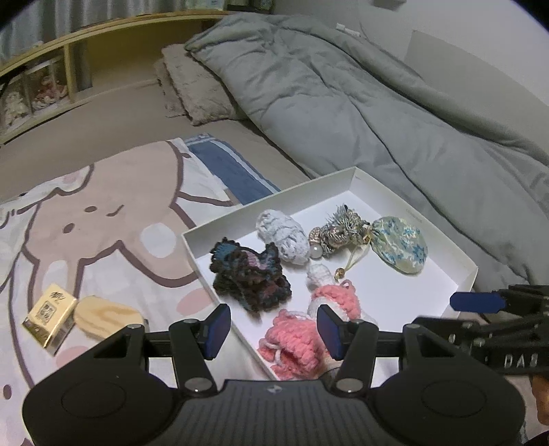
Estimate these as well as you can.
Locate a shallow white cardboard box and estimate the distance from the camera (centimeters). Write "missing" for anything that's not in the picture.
(347, 176), 41.4 centimeters

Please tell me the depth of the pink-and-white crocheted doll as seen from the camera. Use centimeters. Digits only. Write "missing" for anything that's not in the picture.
21.4

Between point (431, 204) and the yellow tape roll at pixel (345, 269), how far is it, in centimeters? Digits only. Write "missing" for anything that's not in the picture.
missing

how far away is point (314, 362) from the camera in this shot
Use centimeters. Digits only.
19.6

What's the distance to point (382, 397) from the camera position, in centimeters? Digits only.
5.0

